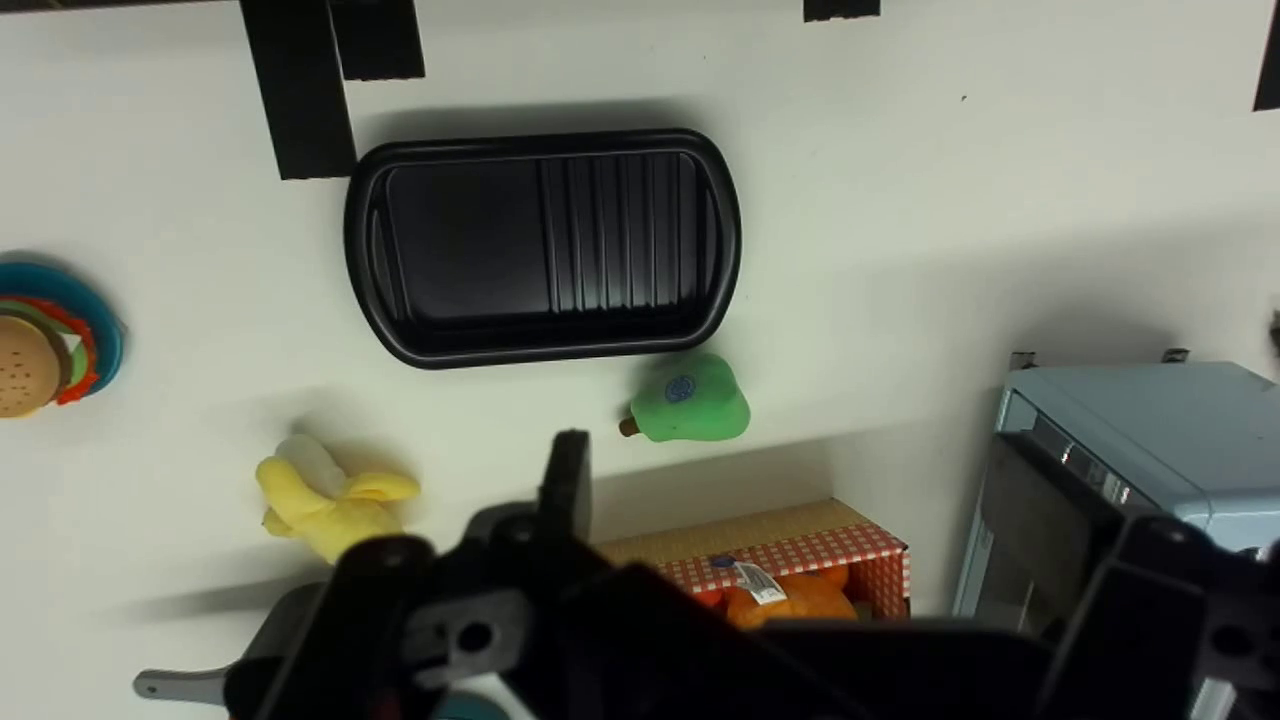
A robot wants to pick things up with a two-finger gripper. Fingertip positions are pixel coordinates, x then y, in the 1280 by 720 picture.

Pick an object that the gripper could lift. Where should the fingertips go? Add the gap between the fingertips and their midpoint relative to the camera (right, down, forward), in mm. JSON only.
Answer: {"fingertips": [[668, 349], [696, 451]], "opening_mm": 89, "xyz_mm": [30, 30, 540]}

